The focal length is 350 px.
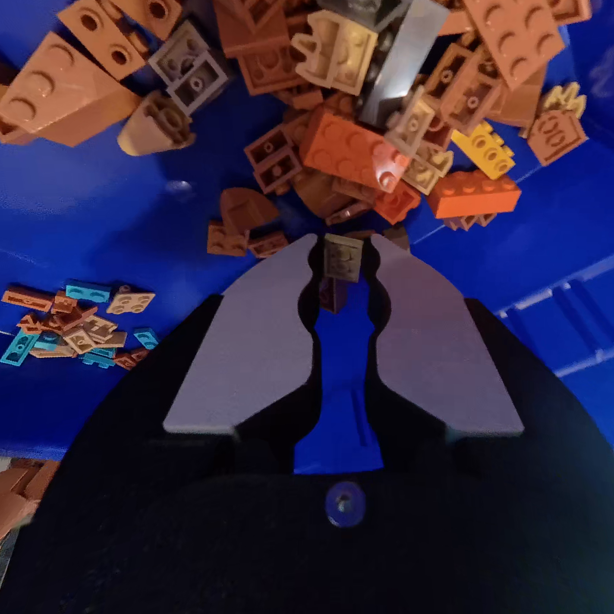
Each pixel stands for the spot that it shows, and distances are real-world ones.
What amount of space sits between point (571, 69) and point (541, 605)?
0.14 m

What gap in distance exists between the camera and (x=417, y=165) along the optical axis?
0.12 metres

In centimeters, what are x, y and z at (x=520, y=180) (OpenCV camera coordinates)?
(9.2, -5.5, 13.3)

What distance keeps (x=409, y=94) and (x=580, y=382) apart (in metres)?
0.10

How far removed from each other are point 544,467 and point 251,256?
132mm

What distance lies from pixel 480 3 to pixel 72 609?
5.20 inches

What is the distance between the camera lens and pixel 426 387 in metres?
0.07

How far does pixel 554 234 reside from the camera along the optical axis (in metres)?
0.12

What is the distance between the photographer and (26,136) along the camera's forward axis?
0.10 metres

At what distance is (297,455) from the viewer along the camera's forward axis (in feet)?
0.57

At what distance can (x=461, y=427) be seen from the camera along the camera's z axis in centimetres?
6.4

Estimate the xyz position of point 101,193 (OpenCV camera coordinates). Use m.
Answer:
(-0.072, -0.042, 0.129)

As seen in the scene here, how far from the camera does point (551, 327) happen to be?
4.48 inches

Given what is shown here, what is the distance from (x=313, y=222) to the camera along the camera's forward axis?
147mm

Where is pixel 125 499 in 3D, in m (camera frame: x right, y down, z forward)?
(-0.027, 0.028, 0.061)

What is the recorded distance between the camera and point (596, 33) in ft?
0.26

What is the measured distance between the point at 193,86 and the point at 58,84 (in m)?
0.03

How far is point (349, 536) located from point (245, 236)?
0.375 ft
